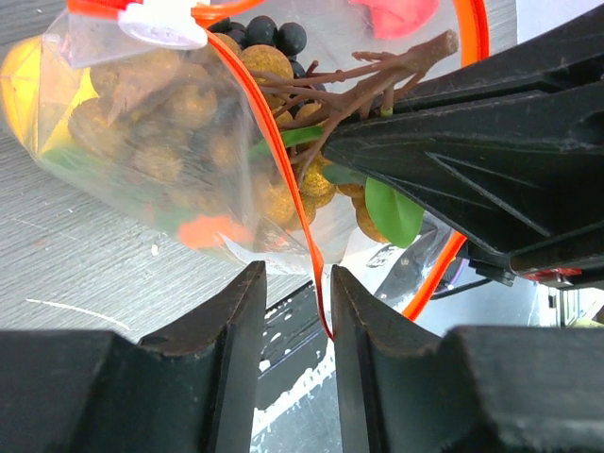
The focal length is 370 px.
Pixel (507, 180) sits 11.6 centimeters from the camera.
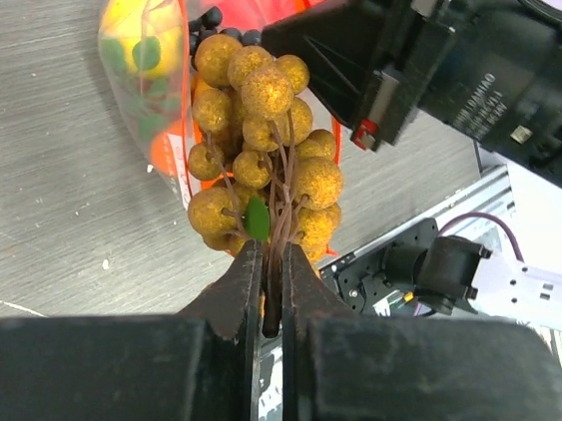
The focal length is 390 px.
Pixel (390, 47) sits 16.1 centimeters from the camera.
